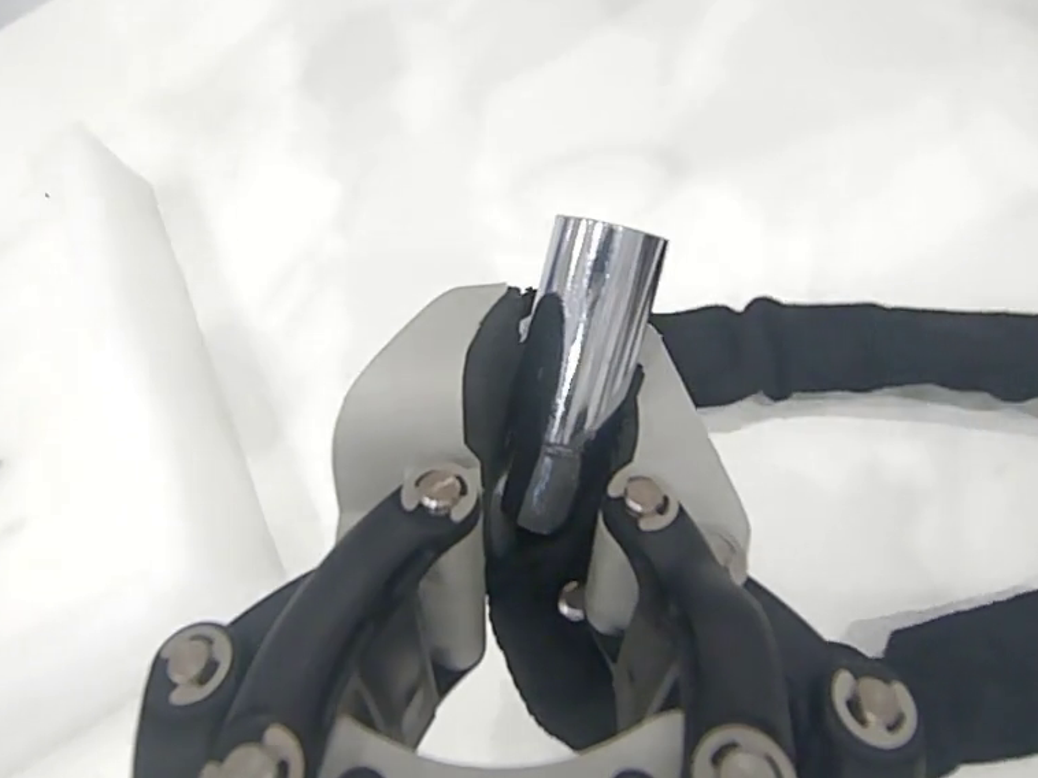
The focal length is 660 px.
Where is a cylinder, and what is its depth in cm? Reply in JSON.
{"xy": [601, 270], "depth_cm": 10.3}
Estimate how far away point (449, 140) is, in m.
0.316
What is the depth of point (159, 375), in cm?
24.5
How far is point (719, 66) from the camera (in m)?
0.293
